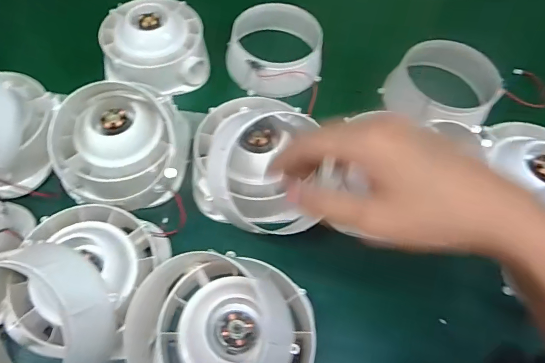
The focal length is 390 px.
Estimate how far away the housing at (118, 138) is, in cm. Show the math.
Endpoints: (46, 145), (190, 145)
Physical size ~ 15.2 cm
Apparent size = 190 - 46 = 144 px
Depth = focal length * physical size / apparent size = 390 * 15.2 / 144 = 41.2 cm
